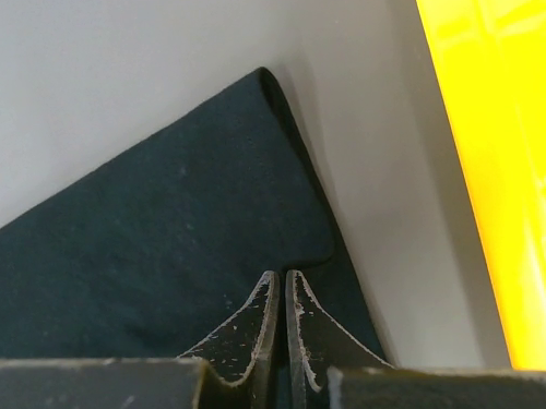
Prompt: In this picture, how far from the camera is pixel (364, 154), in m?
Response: Estimated at 0.164 m.

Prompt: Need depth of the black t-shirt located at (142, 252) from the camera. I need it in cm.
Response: I'd say 21.8 cm.

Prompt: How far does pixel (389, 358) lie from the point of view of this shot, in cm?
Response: Depth: 16.5 cm.

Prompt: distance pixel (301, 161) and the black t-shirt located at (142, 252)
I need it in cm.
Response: Best guess: 9.9 cm.

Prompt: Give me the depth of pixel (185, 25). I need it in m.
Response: Looks like 0.195 m.

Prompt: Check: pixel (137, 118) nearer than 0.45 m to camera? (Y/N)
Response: Y.

